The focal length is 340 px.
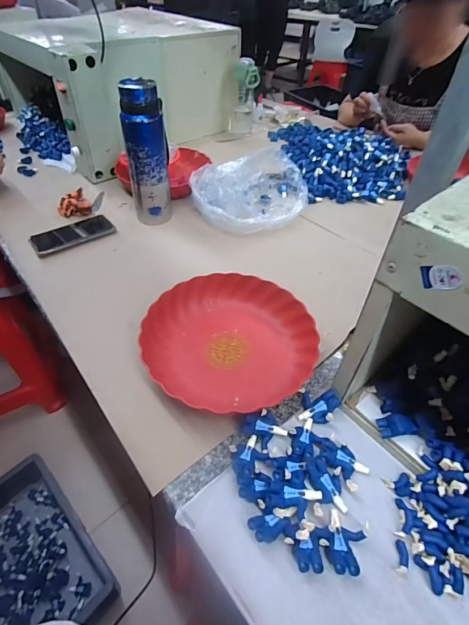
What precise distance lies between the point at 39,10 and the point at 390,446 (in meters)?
2.581

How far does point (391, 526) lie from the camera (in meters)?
0.379

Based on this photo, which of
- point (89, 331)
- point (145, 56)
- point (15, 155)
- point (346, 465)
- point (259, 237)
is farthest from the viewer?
point (15, 155)

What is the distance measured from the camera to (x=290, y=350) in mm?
511

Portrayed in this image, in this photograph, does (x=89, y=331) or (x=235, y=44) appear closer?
(x=89, y=331)

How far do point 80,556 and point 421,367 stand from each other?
98.6 centimetres

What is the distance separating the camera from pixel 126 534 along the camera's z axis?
3.216 ft

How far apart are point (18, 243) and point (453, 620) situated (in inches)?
32.64

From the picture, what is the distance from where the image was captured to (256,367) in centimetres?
50.3

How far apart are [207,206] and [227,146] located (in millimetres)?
513

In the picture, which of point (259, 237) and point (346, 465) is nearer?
point (346, 465)

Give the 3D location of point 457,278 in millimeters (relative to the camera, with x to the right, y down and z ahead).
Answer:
(168, -27, 267)

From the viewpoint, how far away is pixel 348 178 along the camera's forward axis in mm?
862

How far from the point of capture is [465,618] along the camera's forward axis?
33.4cm

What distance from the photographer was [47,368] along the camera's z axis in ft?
3.780

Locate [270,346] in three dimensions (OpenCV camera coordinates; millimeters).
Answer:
(53, 49, 525)

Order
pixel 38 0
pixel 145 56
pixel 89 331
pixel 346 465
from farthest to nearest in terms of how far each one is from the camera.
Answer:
pixel 38 0 → pixel 145 56 → pixel 89 331 → pixel 346 465

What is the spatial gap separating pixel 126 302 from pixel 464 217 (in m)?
0.497

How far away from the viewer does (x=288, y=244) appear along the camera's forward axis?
0.702 m

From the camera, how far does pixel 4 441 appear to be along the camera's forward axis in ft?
3.846

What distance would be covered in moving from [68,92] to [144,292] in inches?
20.12

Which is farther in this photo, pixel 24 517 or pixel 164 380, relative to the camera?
pixel 24 517

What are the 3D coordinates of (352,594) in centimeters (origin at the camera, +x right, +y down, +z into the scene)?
(10.8, 26.0, 34.1)
